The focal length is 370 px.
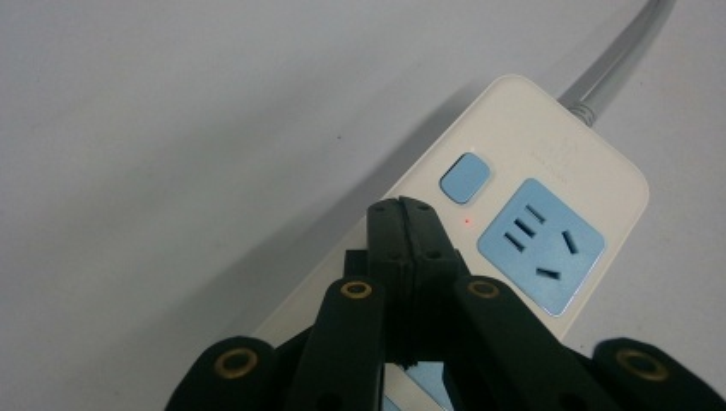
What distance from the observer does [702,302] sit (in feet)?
0.51

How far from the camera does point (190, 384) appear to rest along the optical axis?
0.05m

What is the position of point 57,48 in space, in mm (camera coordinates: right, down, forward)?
(-125, -64, 150)

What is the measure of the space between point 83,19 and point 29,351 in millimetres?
131

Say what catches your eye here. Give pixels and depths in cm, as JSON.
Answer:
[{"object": "power strip", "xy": [557, 146], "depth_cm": 13.5}, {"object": "blue switch", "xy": [464, 177], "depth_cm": 12.7}, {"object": "small red light", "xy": [468, 221], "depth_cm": 12.3}]

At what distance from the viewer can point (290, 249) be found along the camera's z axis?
5.56 inches

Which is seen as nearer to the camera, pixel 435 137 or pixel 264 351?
pixel 264 351

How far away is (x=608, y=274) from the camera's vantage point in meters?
0.15

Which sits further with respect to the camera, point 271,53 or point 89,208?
point 271,53

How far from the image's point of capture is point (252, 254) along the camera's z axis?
0.456 ft

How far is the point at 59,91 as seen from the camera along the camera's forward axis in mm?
146

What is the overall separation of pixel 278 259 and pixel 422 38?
121 millimetres

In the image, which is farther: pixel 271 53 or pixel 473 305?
pixel 271 53

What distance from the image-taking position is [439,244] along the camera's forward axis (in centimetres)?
8.4

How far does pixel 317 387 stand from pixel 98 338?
116 mm

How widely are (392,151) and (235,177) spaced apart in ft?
0.21

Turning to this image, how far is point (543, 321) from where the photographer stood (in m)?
0.12

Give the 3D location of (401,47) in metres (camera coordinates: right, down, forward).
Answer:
(0.018, -0.074, 0.172)
